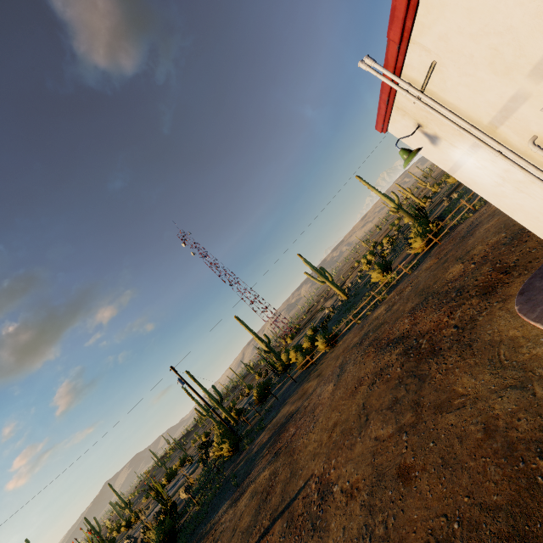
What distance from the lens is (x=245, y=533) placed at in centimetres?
931

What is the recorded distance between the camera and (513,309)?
6.29m

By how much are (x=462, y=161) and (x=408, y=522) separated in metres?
6.35

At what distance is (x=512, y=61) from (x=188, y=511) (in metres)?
26.1

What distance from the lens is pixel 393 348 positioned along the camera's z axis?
10305 millimetres

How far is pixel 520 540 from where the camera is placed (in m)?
3.17

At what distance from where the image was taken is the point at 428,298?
36.1ft

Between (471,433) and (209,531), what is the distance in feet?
45.1

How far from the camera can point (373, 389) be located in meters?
9.15

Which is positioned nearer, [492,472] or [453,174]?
[492,472]

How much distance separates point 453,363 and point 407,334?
365 cm

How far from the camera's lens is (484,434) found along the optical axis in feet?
14.9

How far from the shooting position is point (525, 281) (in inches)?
261

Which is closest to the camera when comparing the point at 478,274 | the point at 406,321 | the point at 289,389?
the point at 478,274

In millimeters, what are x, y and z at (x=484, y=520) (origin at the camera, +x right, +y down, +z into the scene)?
(2832, 3318, 3617)

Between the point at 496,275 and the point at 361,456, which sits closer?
the point at 361,456

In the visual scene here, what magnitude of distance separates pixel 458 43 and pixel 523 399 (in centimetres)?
522

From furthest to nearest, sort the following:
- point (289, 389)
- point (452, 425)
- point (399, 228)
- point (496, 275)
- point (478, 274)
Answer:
point (399, 228)
point (289, 389)
point (478, 274)
point (496, 275)
point (452, 425)

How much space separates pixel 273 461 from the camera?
40.8ft

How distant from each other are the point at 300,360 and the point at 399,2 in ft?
74.4

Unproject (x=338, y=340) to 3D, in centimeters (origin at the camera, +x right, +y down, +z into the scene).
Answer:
(536, 550, 2158)

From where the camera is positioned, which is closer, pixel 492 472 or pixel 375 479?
pixel 492 472

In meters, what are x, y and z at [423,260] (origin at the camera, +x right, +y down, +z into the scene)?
(10.00, -0.75, 17.83)
